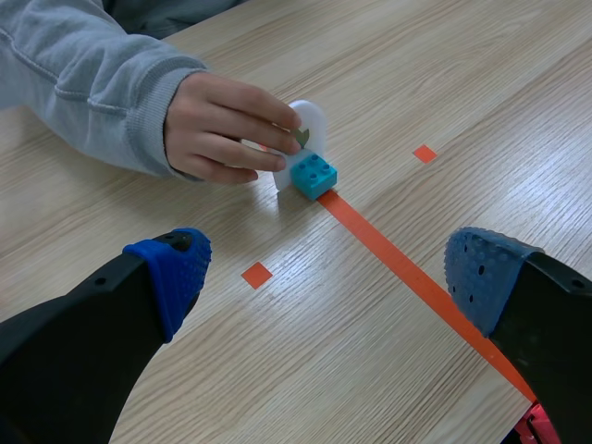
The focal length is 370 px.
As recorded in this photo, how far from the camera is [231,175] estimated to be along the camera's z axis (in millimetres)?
300

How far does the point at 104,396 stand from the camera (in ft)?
0.255

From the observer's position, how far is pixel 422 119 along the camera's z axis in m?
0.410

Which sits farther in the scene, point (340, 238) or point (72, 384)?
point (340, 238)

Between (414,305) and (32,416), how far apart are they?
0.277 metres

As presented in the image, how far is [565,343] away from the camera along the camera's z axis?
0.261 feet

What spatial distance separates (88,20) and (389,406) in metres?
0.426

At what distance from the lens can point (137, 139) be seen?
29.7 centimetres

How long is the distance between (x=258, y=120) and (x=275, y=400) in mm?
213

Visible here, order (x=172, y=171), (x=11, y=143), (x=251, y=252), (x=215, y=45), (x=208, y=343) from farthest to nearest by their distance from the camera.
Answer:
(x=215, y=45) → (x=11, y=143) → (x=251, y=252) → (x=172, y=171) → (x=208, y=343)

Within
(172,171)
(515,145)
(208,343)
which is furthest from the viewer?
(515,145)

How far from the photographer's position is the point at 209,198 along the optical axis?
1.204 ft

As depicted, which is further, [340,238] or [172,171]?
[340,238]

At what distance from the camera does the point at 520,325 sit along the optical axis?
91 millimetres

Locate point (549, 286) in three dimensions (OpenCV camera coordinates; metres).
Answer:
(0.057, 0.013, 0.081)

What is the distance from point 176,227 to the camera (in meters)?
0.351

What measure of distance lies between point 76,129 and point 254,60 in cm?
25.1

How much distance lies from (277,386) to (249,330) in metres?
0.049

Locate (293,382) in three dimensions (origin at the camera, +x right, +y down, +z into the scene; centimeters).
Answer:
(-0.4, 11.5, 27.2)

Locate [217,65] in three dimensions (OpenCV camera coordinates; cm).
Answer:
(-10.9, -22.1, 48.3)

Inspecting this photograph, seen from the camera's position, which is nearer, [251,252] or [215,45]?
[251,252]

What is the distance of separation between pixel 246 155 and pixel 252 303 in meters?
0.122

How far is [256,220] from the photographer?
0.350 m
